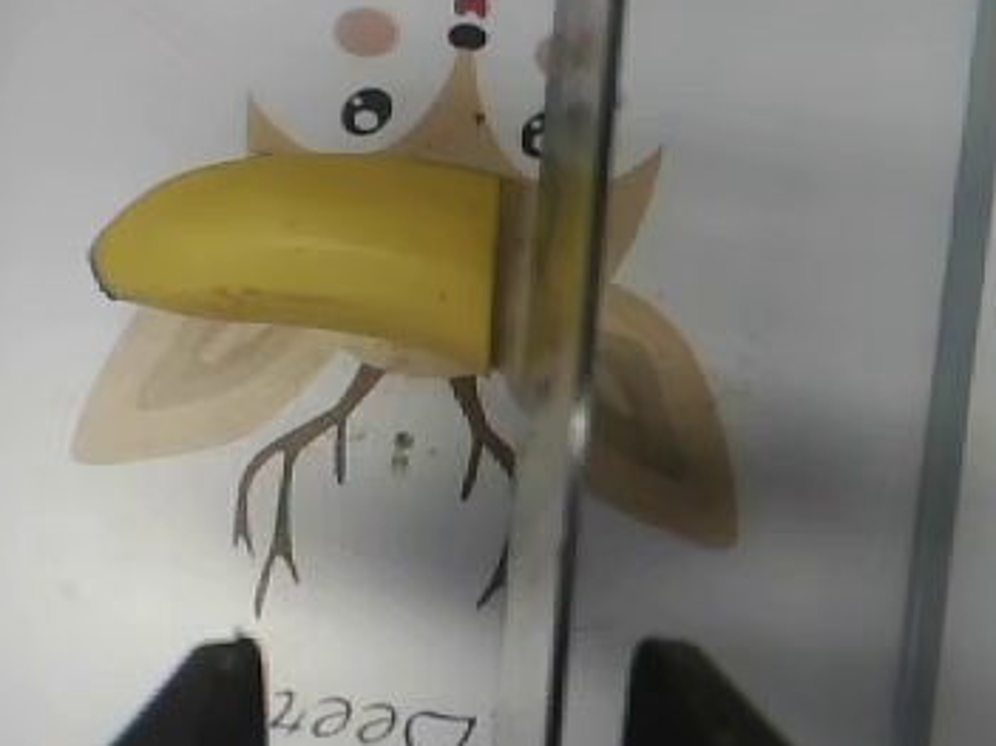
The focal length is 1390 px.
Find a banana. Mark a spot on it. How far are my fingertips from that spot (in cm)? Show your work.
Where the fingertips would meet: at (436, 739), depth: about 12.0 cm
Banana: at (373, 248), depth: about 26.0 cm
Ahead = object depth - fingertip depth = 26.0 - 12.0 = 14.0 cm
Right of the fingertips: about -0.9 cm
Down from the fingertips: about -5.5 cm
Straight-line distance = sqrt(ahead^2 + right^2 + down^2) = sqrt(14.0^2 + (-0.9)^2 + (-5.5)^2) = 15.1 cm
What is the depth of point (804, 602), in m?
0.285
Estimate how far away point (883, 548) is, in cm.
28.5
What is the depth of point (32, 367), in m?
0.292
